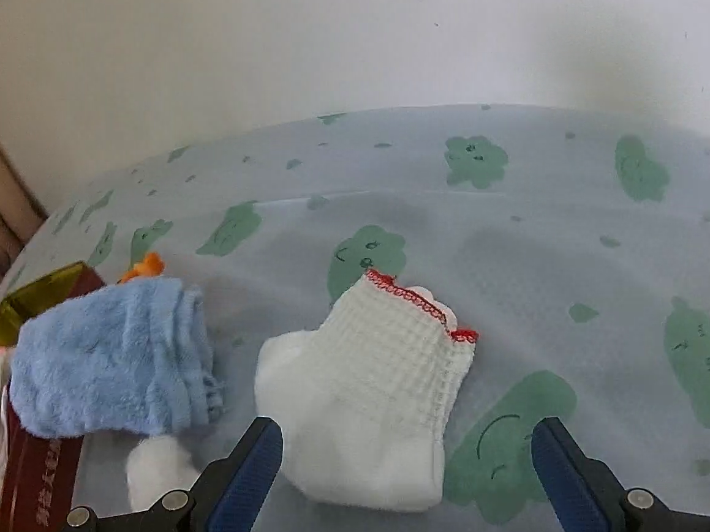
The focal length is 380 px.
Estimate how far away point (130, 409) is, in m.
0.124
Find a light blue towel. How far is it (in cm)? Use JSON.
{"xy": [120, 357], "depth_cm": 12.6}
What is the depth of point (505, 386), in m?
0.151
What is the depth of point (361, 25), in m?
0.240
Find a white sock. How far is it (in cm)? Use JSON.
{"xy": [359, 392], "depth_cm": 13.3}
